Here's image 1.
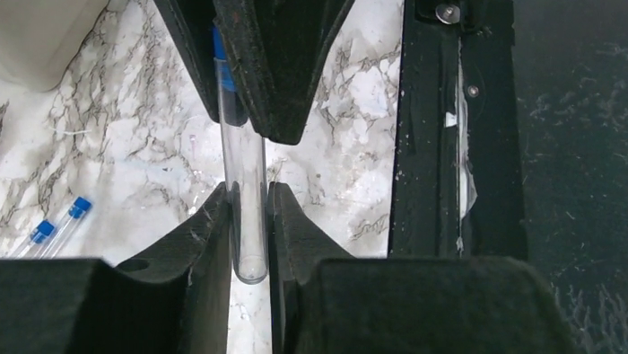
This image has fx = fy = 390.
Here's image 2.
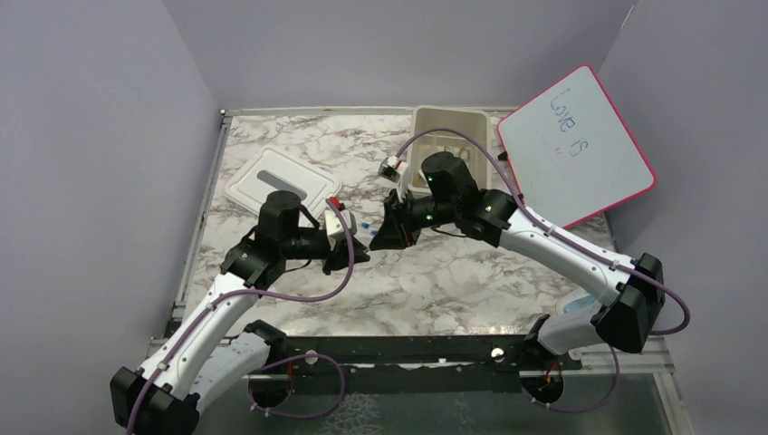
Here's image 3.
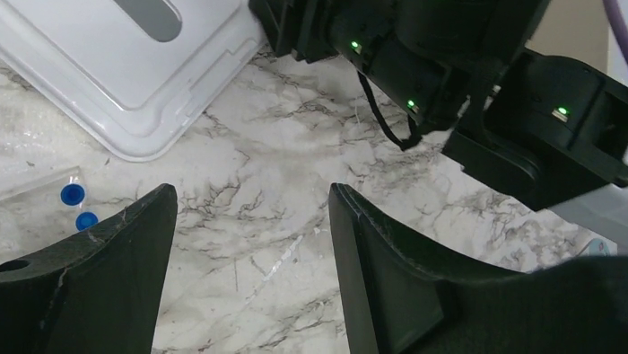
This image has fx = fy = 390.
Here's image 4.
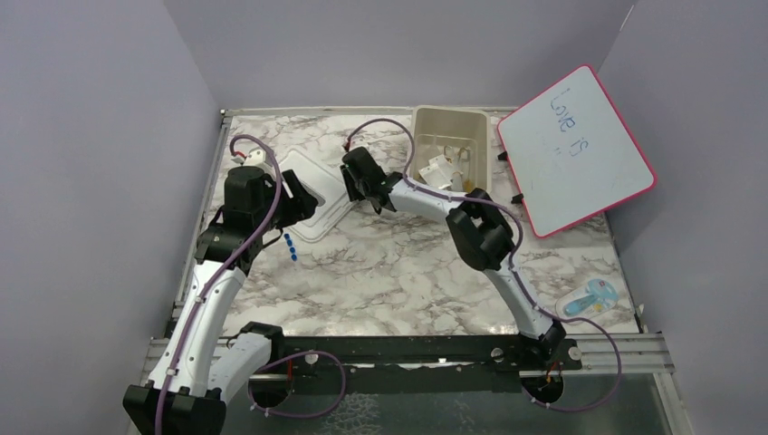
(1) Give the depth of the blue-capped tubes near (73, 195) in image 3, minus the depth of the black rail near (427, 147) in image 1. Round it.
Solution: -14 cm
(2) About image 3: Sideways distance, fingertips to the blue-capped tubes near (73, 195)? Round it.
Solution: left: 12 cm
